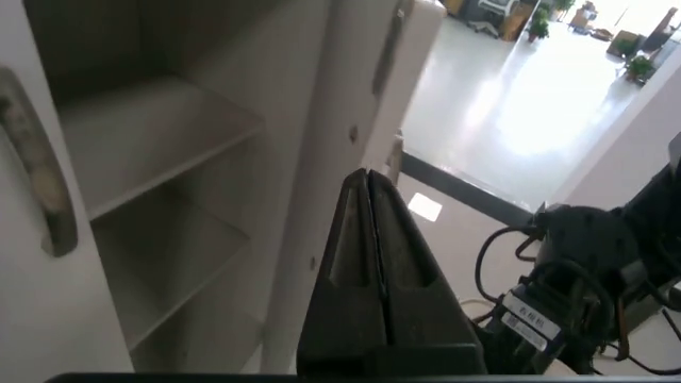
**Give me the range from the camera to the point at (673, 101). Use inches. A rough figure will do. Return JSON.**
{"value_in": 38}

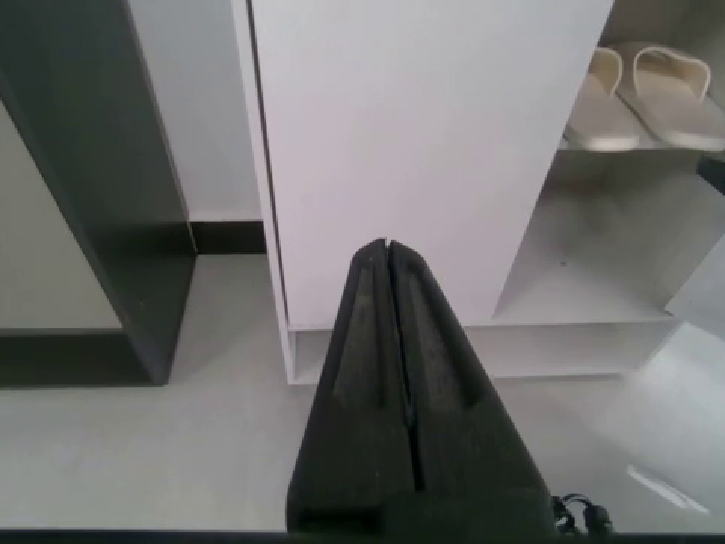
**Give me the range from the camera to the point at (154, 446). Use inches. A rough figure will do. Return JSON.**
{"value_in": 21}

